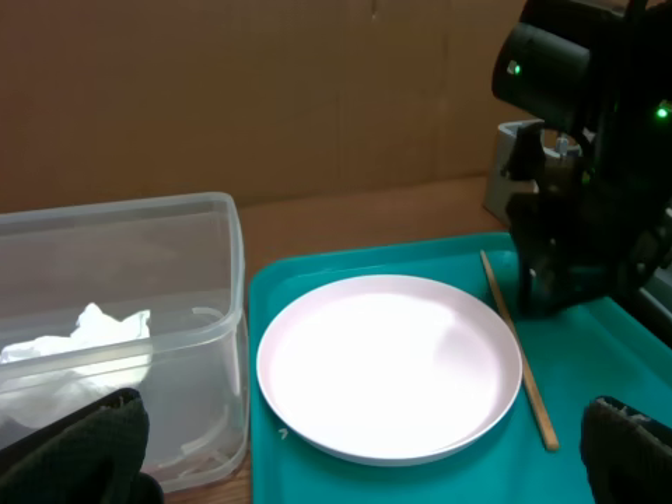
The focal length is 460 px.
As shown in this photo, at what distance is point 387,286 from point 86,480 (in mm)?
333

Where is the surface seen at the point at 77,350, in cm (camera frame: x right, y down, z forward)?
(-12.0, 4.6, 22.0)

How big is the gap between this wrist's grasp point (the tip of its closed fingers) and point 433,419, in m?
0.215

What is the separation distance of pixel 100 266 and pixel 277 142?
283 mm

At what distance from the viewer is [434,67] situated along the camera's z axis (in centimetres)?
58.2

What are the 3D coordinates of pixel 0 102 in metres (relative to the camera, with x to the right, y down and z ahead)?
(-0.353, -0.158, 0.502)

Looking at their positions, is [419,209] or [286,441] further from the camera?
[419,209]

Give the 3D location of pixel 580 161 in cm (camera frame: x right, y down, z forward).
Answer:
(15.3, -5.7, 27.5)

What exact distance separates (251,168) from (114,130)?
0.160 meters

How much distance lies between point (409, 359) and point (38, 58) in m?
0.484

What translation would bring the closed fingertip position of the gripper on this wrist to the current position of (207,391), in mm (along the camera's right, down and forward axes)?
(-73, 40, 151)

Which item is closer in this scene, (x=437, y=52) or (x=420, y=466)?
(x=420, y=466)

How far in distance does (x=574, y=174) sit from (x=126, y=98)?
18.65 inches

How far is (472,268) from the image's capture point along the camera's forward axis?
1.475ft

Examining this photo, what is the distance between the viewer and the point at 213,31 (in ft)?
1.673

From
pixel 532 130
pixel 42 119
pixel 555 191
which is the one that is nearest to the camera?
pixel 555 191

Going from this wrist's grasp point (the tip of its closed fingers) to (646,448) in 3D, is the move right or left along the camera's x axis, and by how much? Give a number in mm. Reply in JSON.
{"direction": "right", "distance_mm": 46}

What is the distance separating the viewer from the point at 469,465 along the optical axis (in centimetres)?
26.3

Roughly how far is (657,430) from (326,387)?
26.1 cm

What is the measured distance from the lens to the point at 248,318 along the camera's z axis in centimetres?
38.8

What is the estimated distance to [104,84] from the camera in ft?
1.685

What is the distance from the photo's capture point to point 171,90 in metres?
0.531

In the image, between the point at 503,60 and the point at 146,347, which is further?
the point at 503,60

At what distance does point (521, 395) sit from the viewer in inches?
12.04

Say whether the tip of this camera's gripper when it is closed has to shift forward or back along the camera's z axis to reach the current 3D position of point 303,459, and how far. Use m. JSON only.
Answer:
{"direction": "forward", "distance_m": 0.180}

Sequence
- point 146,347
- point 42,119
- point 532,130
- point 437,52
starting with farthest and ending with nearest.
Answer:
point 437,52 → point 42,119 → point 532,130 → point 146,347

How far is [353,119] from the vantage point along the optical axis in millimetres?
592
